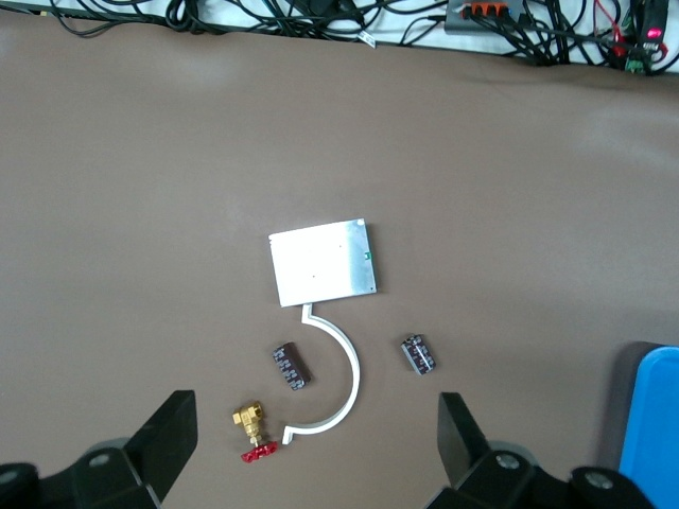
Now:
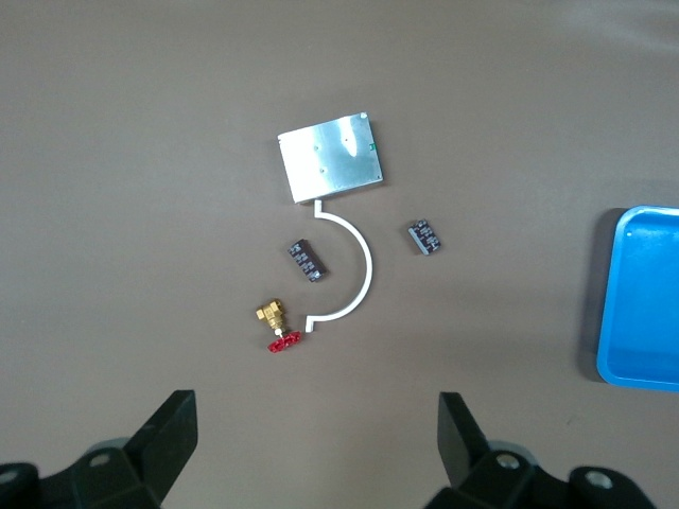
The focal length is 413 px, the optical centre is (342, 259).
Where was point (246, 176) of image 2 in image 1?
[236, 270]
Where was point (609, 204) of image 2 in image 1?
[631, 335]
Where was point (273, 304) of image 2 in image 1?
[251, 409]
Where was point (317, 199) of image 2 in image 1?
[306, 304]
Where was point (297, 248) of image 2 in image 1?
[281, 354]
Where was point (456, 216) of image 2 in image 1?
[456, 334]
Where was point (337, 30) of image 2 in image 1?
[342, 128]
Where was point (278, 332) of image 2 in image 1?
[253, 440]
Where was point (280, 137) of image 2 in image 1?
[271, 237]
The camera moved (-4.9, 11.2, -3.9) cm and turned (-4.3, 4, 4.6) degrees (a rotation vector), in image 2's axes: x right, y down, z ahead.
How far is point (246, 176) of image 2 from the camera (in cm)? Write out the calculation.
Match in image 1: (236, 270)
Lens distortion: small
Corrected for the turn = (236, 270) rotated by (4.3, -4, -4.6) degrees = (205, 249)
Parallax in y = 249 - 176 = 73 px
Pixels from centre = 249 - 259 = -10 px
Depth = (focal length × move down - pixels from centre × move ahead) / parallax = (413 × 11.2 - (-10) × (-3.9)) / 73 = (4625.6 - 39) / 73 = 4586.6 / 73 = 62.8 cm
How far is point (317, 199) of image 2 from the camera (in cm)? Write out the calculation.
Match in image 1: (306, 304)
Lens distortion: small
Corrected for the turn = (306, 304) rotated by (4.3, -4, -4.6) degrees = (280, 277)
Parallax in y = 277 - 199 = 78 px
Pixels from centre = 277 - 259 = 18 px
Depth = (focal length × move down - pixels from centre × move ahead) / parallax = (413 × 11.2 - 18 × (-3.9)) / 78 = (4625.6 - (-70.2)) / 78 = 4695.8 / 78 = 60.2 cm
